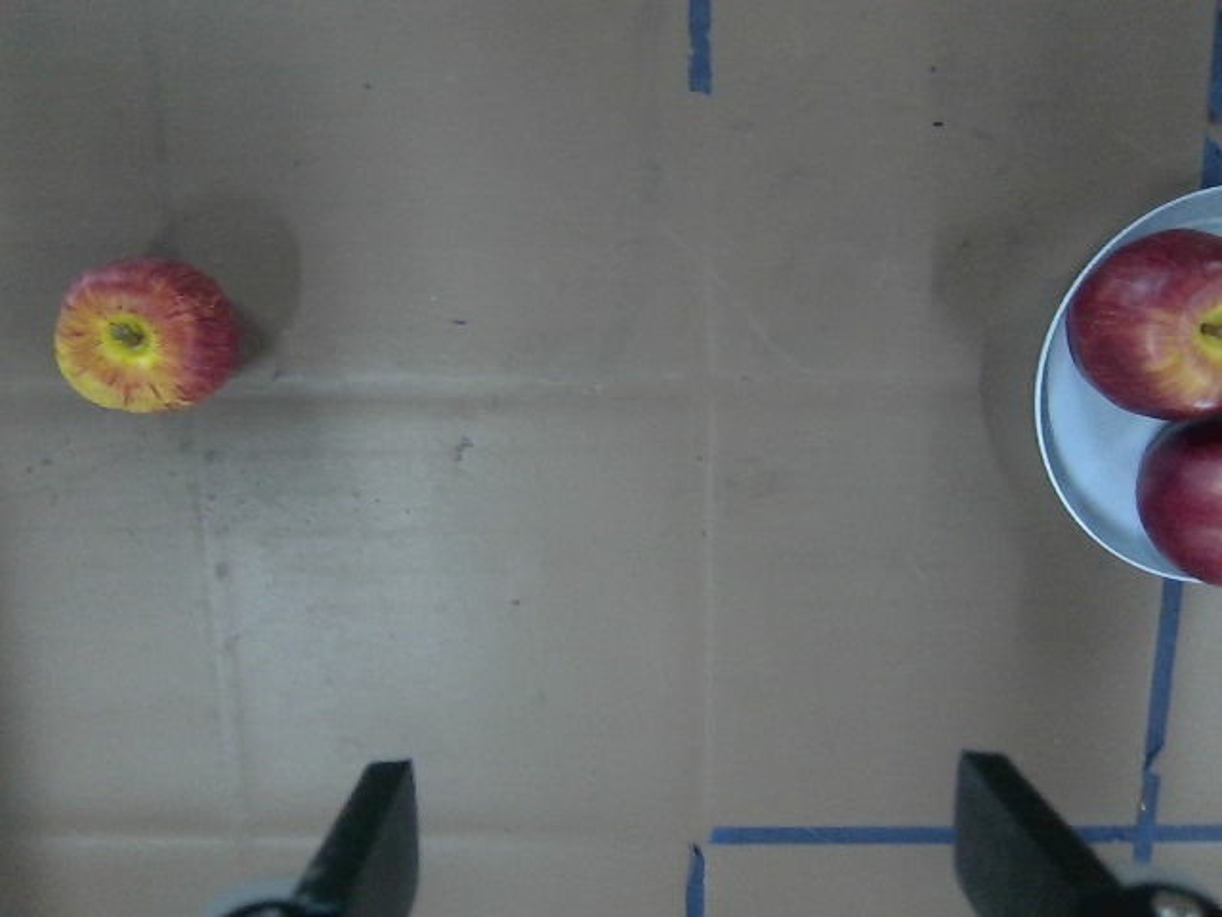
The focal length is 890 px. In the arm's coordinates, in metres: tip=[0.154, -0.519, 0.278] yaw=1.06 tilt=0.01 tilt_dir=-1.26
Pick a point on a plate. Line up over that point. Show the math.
Plate: at (1093, 440)
Going straight down, the gripper lands at: (649, 512)
Error right in the picture ≈ 0.212 m
Error up in the picture ≈ 0.031 m
Picture right, in the arm's axes = (cos(yaw), sin(yaw)) = (cos(1.06), sin(1.06)) = (0.489, 0.872)
Picture up, in the arm's axes = (-sin(yaw), cos(yaw)) = (-0.872, 0.489)
Move = error right × picture right + error up × picture up = 0.212 × (0.489, 0.872) + 0.031 × (-0.872, 0.489) = (0.077, 0.200) m
Goal = tip + move = (0.154, -0.519) + (0.077, 0.200) = (0.231, -0.319) m
Distance to move = √(0.077² + 0.200²) = 0.214 m
Lined up before moving (within 0.02 m)? 0.214 ≥ 0.02, so no
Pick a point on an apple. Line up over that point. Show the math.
Apple: at (146, 333)
Going straight down, the gripper lands at: (649, 512)
Error right in the picture ≈ -0.210 m
Error up in the picture ≈ 0.092 m
Picture right, in the arm's axes = (cos(yaw), sin(yaw)) = (cos(1.06), sin(1.06)) = (0.489, 0.872)
Picture up, in the arm's axes = (-sin(yaw), cos(yaw)) = (-0.872, 0.489)
Move = error right × picture right + error up × picture up = -0.210 × (0.489, 0.872) + 0.092 × (-0.872, 0.489) = (-0.183, -0.138) m
Goal = tip + move = (0.154, -0.519) + (-0.183, -0.138) = (-0.029, -0.657) m
Distance to move = √((-0.183)² + (-0.138)²) = 0.229 m
Lined up before moving (within 0.02 m)? 0.229 ≥ 0.02, so no
